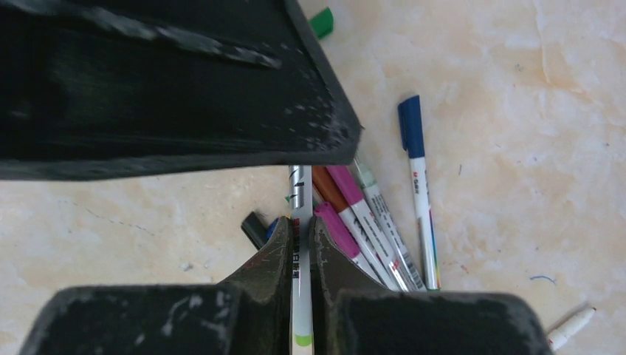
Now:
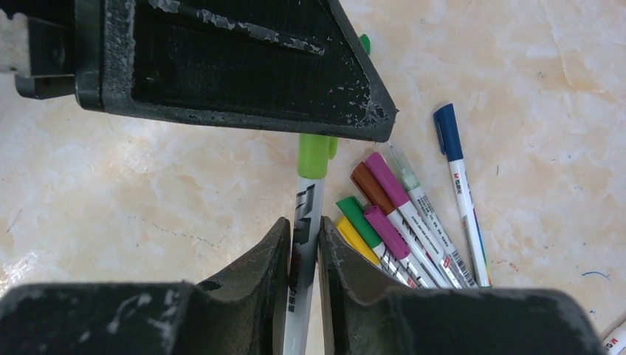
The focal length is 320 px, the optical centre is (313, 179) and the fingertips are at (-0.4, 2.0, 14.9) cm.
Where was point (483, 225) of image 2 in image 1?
[439, 226]
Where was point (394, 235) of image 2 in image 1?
[344, 235]
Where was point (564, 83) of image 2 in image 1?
[541, 78]
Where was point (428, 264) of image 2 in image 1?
[378, 265]
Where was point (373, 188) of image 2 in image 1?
[325, 184]
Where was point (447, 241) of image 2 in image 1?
[399, 242]
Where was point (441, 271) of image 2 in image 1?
[390, 273]
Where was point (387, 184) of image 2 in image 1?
[341, 180]
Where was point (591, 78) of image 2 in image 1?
[570, 75]
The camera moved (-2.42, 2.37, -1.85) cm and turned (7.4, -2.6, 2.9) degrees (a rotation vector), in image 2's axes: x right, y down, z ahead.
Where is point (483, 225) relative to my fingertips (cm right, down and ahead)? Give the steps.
In image 1: (439, 226)
Lens distortion: small
Without the rotation = (439, 226) rotated by (-7.4, 2.6, -2.9) degrees = (463, 263)
Parallax in y = 263 - 225 = 38 px
Pixels from centre = 263 - 179 = 84 px
Depth = (focal length * move down - pixels from centre * move ahead) / parallax = (320 * 2.37 - 84 * (-1.85)) / 38 = (758.4 - (-155.4)) / 38 = 913.8 / 38 = 24.0 cm
Right of the camera ~ 12.9 cm
Down from the camera ~ 3.4 cm
Offset = (right, down, depth) - fingertips = (12.9, 3.4, 24.0) - (-0.4, 2.0, 14.9) = (13.3, 1.4, 9.1) cm
Between the fingers? no
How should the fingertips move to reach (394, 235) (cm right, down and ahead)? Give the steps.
In image 1: (344, 235)
Lens distortion: small
Without the rotation = (344, 235) rotated by (-7.4, 2.6, -2.9) degrees = (364, 277)
Parallax in y = 277 - 235 = 42 px
Pixels from centre = 277 - 179 = 98 px
Depth = (focal length * move down - pixels from centre * move ahead) / parallax = (320 * 2.37 - 98 * (-1.85)) / 42 = (758.4 - (-181.3)) / 42 = 939.7 / 42 = 22.4 cm
Right of the camera = (x - centre x) * depth / focal length = (394 - 313) * 22.4 / 320 = 5.7 cm
Down from the camera = (y - centre y) * depth / focal length = (235 - 179) * 22.4 / 320 = 3.9 cm
Offset = (right, down, depth) - fingertips = (5.7, 3.9, 22.4) - (-0.4, 2.0, 14.9) = (6.1, 1.9, 7.5) cm
Between the fingers? no
